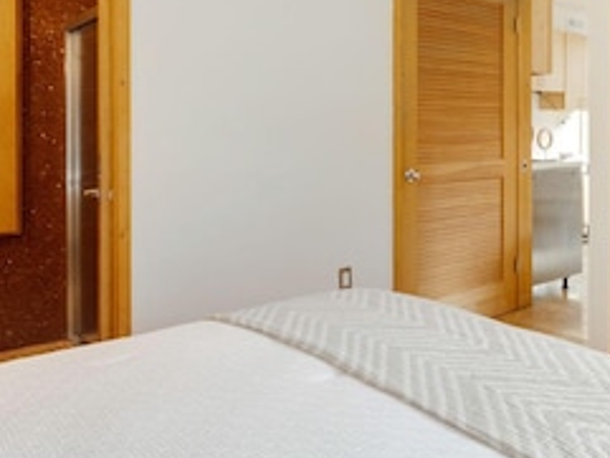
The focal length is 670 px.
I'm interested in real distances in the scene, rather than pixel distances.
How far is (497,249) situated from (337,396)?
2981 millimetres

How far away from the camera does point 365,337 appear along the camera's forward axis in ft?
5.36

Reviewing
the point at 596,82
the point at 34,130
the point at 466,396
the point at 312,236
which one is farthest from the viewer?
the point at 34,130

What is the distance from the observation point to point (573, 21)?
5327 mm

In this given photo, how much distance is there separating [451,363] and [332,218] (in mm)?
2020

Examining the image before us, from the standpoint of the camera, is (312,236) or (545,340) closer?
(545,340)

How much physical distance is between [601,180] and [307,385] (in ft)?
6.24

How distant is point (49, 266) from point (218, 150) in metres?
1.55

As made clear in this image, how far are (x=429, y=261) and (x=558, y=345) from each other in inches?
93.7

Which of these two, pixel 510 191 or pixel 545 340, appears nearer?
pixel 545 340

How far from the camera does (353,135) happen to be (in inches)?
134

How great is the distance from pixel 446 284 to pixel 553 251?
1104 mm

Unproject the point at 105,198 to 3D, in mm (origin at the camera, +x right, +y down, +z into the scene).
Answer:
(-728, -142, 2955)

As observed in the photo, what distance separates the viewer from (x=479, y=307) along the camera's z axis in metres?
4.05

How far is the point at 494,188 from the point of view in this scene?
4.07 meters

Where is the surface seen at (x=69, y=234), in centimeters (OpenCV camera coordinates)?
(-118, -1, 411)

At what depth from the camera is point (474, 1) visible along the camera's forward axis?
378cm

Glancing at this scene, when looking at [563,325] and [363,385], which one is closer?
[363,385]

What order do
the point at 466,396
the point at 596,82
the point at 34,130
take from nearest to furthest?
the point at 466,396, the point at 596,82, the point at 34,130

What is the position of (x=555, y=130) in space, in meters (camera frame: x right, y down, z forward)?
(2.26, -0.88, 5.69)

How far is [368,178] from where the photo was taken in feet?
11.4

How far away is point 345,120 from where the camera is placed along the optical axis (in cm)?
337

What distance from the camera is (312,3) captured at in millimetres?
3213
